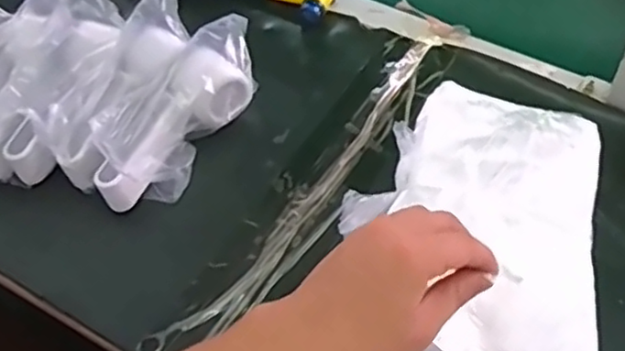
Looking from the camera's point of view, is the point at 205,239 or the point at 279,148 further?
the point at 279,148

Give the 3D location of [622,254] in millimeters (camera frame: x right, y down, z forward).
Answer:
(246, 63, 509)

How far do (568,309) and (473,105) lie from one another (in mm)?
181

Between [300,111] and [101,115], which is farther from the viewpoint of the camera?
[300,111]

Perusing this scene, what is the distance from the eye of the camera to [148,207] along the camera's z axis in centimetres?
57.6

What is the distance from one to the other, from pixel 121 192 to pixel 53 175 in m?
0.081

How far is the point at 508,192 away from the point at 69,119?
1.162 ft

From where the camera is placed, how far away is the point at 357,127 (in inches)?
24.16

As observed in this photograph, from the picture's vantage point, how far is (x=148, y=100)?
1.882ft

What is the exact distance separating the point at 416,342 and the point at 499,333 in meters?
0.099

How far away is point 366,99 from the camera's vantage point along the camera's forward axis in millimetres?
631

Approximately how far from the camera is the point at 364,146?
1.949ft

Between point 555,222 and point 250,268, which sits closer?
point 555,222

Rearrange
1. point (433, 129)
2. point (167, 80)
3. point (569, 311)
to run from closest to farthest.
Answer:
point (569, 311), point (433, 129), point (167, 80)

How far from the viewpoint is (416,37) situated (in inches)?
27.28

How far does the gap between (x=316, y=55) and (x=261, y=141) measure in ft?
0.399

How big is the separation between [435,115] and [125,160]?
0.829 ft

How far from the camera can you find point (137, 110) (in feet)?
1.851

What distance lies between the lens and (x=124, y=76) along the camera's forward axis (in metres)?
0.597

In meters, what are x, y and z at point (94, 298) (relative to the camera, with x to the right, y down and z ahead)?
(-0.170, 0.096, 0.537)

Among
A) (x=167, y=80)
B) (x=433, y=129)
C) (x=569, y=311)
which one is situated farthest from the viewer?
(x=167, y=80)

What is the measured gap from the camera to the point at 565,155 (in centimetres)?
51.3

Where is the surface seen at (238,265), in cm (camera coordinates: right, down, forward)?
(-5.8, 7.1, 53.2)
